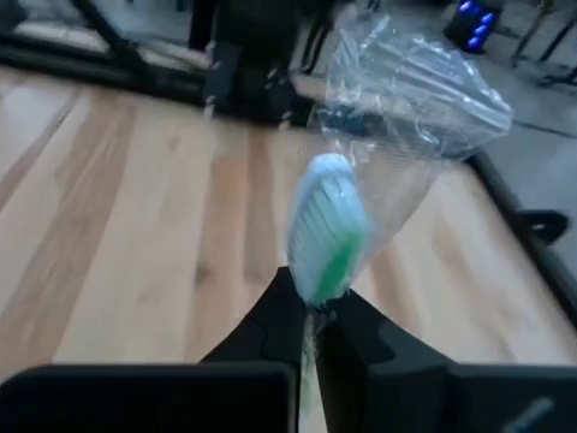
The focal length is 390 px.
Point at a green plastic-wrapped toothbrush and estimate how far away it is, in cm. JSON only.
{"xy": [322, 244], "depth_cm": 8.5}
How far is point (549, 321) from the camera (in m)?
0.413
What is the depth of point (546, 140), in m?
3.099
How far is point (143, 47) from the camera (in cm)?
60.6
